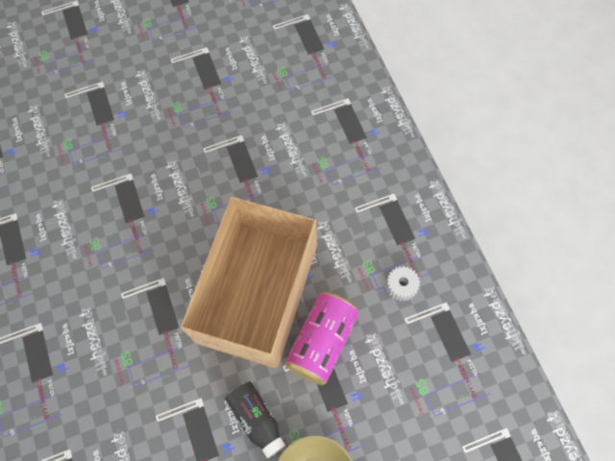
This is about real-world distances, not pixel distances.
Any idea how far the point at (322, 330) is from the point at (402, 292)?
5.7 in.
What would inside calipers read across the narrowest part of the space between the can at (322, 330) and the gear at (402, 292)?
2.4 in.
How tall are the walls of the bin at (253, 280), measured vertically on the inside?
4.3 in.
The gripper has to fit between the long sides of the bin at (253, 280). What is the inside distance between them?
5.0 in.
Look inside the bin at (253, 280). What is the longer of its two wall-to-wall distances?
7.9 in.
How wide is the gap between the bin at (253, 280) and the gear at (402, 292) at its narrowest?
4.8 in.
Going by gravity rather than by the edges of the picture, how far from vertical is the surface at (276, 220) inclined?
0°.
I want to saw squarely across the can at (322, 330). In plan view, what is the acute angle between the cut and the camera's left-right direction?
31°.
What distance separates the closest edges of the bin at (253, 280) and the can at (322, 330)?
0.5 in.
